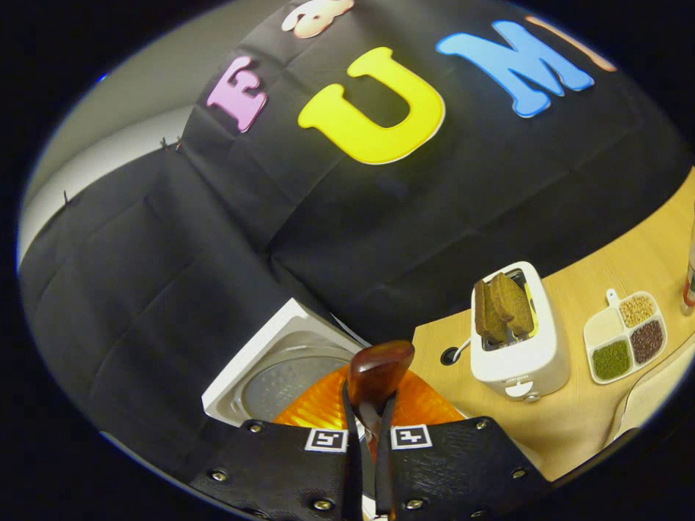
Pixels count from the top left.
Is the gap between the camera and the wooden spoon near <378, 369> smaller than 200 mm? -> Yes
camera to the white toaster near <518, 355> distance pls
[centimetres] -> 21.8 cm
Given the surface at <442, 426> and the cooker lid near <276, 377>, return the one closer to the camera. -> The surface at <442, 426>
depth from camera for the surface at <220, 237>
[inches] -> 25.9 in
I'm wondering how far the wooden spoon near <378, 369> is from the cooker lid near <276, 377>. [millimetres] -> 203 mm
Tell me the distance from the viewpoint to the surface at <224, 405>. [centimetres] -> 21.3 cm
